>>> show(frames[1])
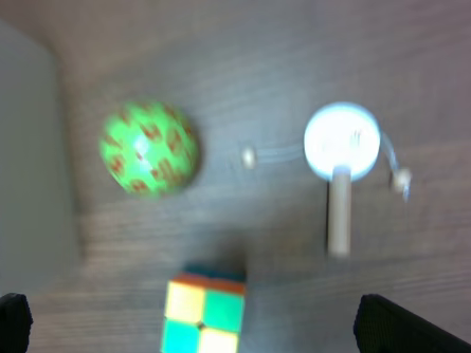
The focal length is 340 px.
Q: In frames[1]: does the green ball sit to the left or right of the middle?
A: left
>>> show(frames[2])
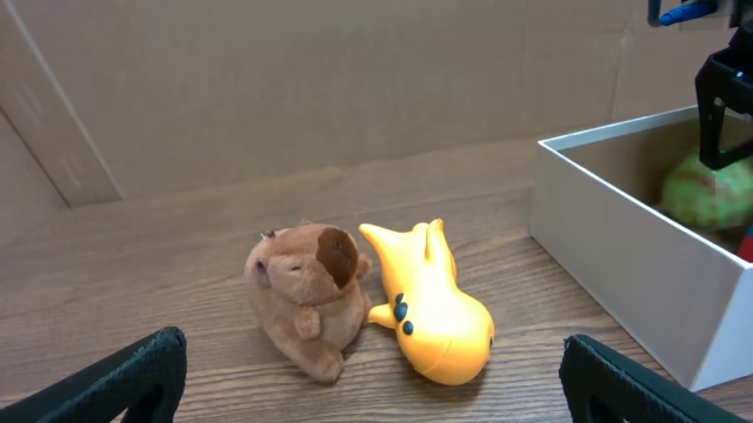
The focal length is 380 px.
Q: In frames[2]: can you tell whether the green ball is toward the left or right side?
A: right
